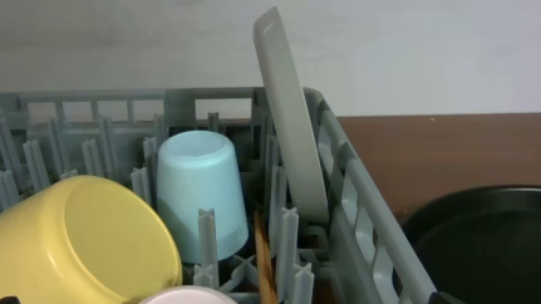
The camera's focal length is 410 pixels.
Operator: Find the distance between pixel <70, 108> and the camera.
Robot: 42.6 cm
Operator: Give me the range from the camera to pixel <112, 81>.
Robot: 58.3 cm
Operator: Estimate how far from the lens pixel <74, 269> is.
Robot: 18.6 cm
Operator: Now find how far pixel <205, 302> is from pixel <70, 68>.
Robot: 51.0 cm
